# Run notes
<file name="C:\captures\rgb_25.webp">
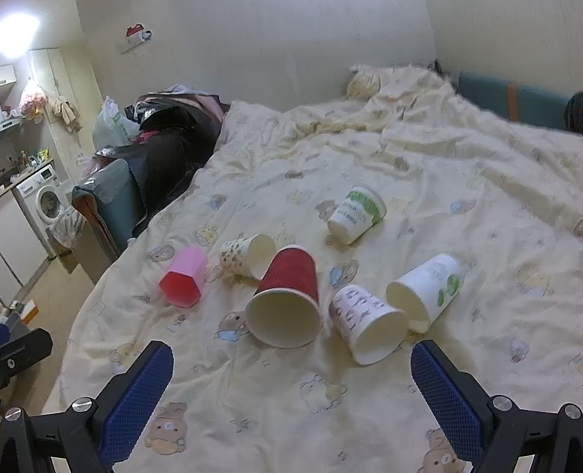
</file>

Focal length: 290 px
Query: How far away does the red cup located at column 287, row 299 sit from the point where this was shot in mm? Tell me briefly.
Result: 303 mm from the camera.
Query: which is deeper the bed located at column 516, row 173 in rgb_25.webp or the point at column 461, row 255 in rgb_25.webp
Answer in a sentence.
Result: It would be the bed located at column 516, row 173 in rgb_25.webp.
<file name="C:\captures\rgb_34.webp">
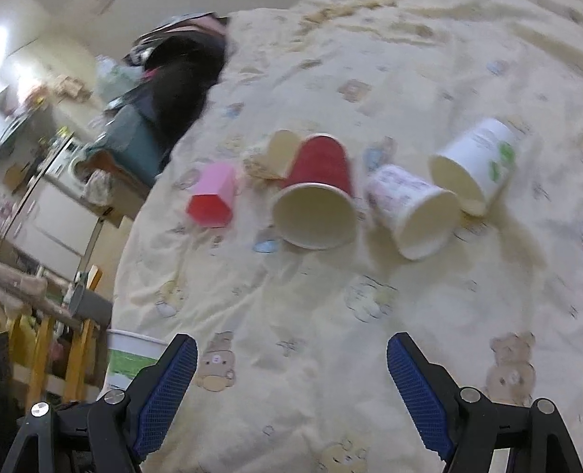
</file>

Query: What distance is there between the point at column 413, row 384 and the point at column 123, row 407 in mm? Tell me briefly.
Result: 94 mm or so.
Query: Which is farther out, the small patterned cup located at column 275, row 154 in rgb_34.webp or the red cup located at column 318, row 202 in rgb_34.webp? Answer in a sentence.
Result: It's the small patterned cup.
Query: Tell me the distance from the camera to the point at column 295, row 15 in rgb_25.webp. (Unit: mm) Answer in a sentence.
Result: That's 1295 mm.
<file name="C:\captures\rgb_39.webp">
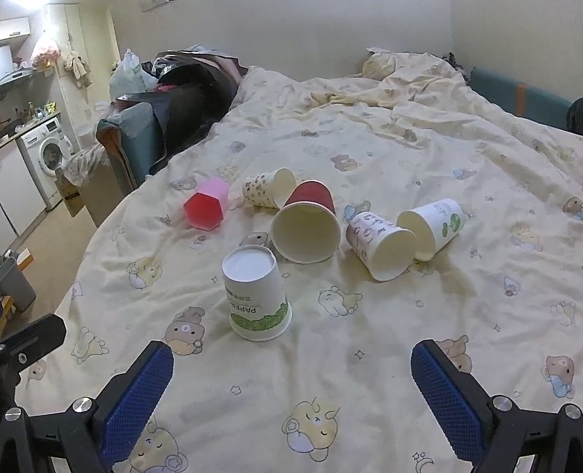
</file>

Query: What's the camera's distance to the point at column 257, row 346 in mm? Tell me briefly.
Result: Looks like 277 mm.
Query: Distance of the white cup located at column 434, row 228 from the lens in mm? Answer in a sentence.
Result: The camera is 316 mm from the white cup located at column 434, row 228.
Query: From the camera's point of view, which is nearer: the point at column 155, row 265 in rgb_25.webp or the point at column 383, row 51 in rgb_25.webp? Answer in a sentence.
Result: The closer one is the point at column 155, row 265 in rgb_25.webp.
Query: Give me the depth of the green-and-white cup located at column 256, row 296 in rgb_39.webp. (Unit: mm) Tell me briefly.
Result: Approximately 260 mm.
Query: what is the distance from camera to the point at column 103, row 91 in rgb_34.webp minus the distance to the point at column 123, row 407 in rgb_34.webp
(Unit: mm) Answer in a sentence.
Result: The gap is 874 mm.
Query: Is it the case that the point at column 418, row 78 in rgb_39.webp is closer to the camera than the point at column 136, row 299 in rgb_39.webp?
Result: No.
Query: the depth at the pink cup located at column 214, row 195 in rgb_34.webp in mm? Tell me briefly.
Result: About 378 mm.
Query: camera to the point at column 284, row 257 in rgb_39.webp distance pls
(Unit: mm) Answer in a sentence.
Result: It's about 384 mm away.
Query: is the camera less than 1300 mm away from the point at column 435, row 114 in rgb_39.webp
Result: Yes.
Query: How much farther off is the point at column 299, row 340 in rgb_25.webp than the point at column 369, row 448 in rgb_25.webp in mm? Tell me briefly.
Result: Approximately 120 mm.
